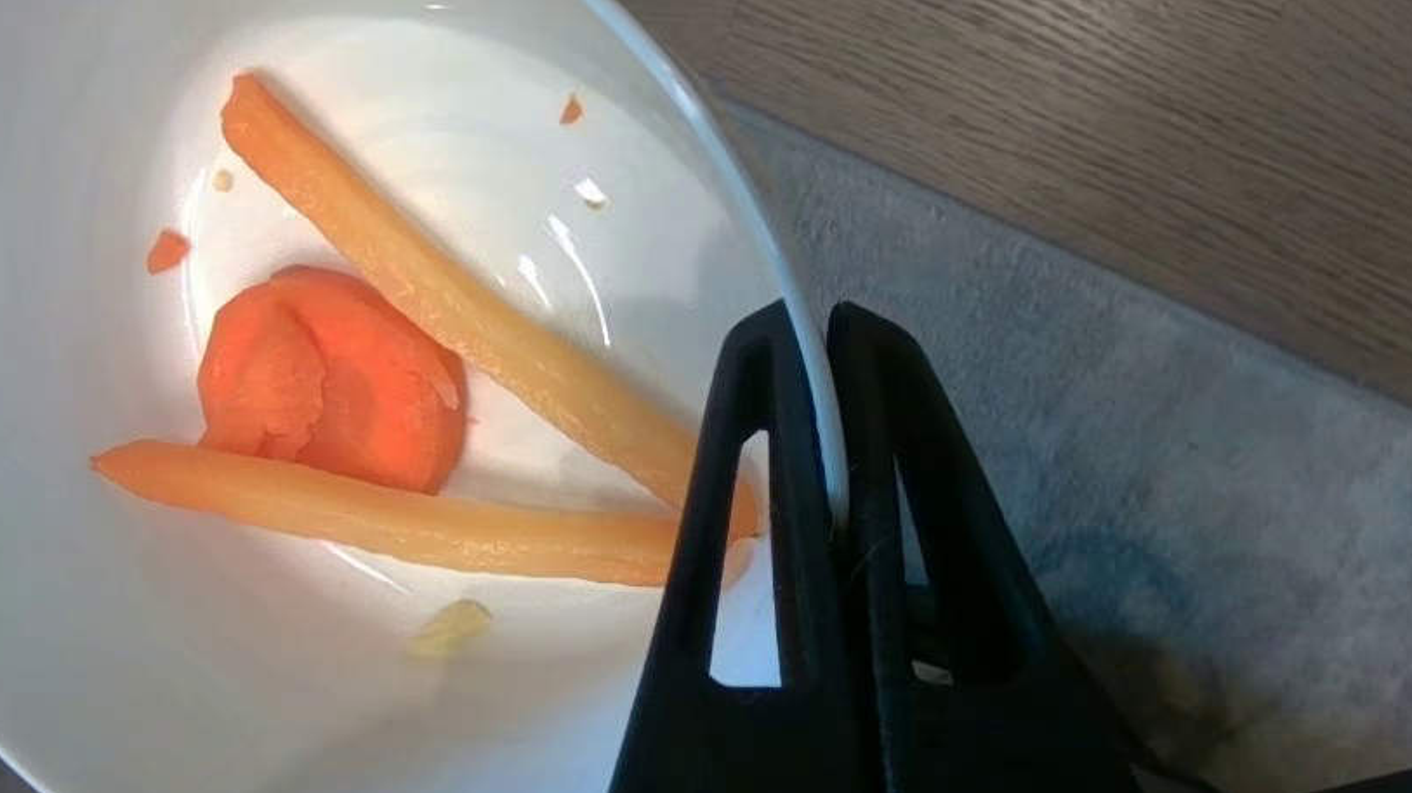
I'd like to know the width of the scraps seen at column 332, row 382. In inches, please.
~1.4in

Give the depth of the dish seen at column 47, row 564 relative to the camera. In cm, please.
~14.2cm

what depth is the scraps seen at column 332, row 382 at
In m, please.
~0.146m

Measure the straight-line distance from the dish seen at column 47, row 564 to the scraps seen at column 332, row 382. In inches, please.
~1.7in

